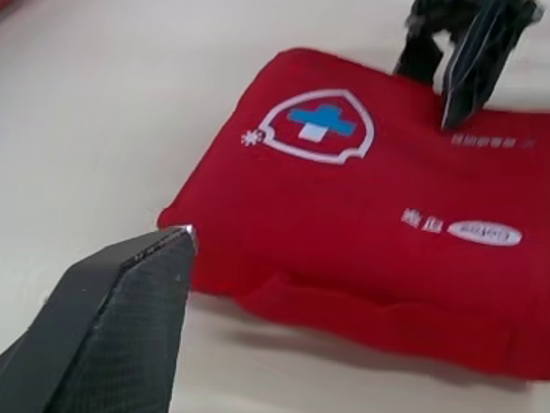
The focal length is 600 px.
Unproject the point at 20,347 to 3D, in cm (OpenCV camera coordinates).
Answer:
(-2.7, 1.5, 6.7)

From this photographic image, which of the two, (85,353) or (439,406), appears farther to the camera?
(439,406)

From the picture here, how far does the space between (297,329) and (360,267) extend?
55mm

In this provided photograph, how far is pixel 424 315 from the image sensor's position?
21.6 cm

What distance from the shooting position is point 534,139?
10.92 inches

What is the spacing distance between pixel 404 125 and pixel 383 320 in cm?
10.6

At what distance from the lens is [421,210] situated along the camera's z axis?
23.9 cm

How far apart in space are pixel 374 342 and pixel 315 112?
0.391 ft

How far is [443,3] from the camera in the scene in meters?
0.311

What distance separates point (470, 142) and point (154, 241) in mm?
225

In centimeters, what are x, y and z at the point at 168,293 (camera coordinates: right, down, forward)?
(-1.6, 1.3, 9.1)

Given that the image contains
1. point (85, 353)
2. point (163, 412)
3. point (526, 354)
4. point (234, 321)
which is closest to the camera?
point (85, 353)

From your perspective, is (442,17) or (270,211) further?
(442,17)

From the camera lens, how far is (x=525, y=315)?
20.2cm

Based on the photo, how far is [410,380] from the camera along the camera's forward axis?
0.779ft

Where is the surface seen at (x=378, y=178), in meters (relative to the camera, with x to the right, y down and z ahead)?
(0.046, -0.012, 0.257)

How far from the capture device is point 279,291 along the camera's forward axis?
0.240 meters

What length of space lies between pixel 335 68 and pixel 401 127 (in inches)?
2.31

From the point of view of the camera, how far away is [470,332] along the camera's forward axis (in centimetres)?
21.1

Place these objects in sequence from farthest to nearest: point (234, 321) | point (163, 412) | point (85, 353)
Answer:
point (234, 321), point (163, 412), point (85, 353)

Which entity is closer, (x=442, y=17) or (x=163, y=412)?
(x=163, y=412)

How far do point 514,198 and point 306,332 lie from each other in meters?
0.107

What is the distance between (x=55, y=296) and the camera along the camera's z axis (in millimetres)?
75
